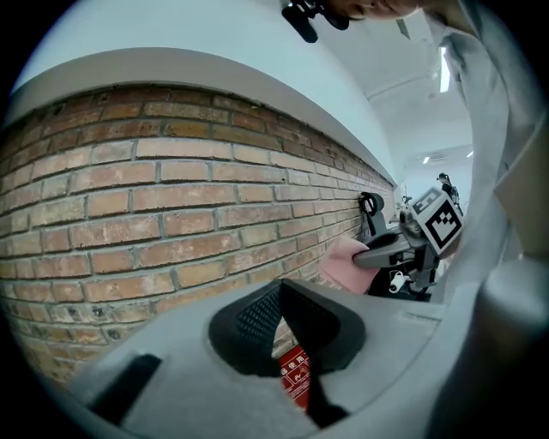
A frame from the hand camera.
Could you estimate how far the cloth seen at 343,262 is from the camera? About 22.6 cm
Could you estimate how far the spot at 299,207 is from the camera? About 45.7 cm
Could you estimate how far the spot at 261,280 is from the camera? About 35.1 cm
